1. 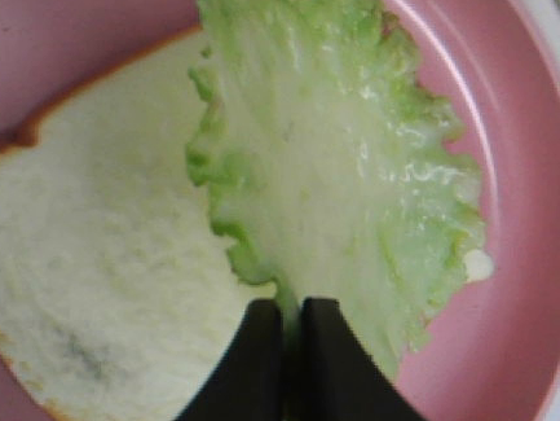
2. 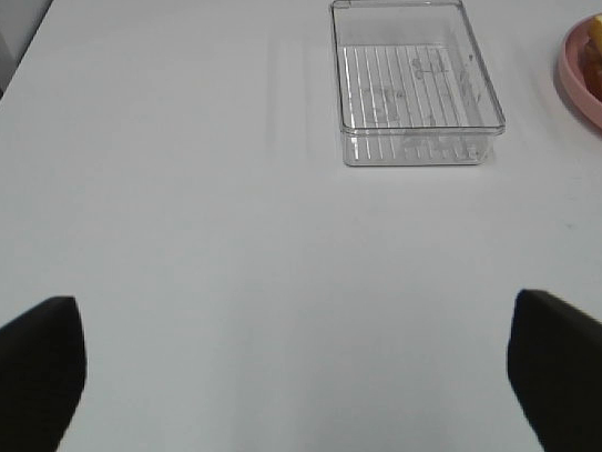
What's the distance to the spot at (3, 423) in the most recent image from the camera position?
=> about 9.2 centimetres
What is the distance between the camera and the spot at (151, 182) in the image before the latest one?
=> about 15.5 centimetres
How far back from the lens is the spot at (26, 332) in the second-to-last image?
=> about 15.3 centimetres
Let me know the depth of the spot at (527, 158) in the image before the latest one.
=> about 20.2 centimetres
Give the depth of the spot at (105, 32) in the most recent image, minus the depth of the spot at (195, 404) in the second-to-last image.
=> 50.2 centimetres
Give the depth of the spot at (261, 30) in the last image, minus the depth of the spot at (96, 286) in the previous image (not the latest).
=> 43.8 centimetres
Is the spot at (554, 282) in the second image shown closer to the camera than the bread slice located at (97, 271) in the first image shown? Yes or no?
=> no
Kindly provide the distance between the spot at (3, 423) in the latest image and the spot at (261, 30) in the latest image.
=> about 55.8 centimetres
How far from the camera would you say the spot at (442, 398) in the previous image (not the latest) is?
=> about 20.9 centimetres
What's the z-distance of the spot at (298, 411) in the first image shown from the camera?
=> about 11.3 centimetres
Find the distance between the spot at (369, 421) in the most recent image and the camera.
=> about 35.0 centimetres
